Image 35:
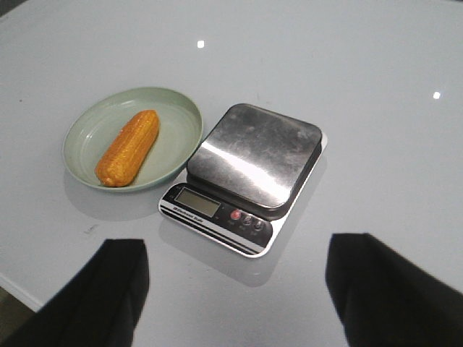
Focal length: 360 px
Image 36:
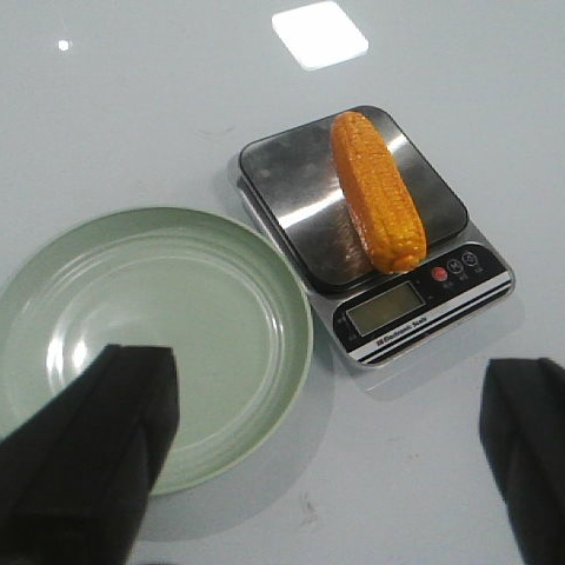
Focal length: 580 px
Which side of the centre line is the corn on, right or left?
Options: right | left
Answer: right
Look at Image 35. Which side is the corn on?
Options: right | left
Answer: left
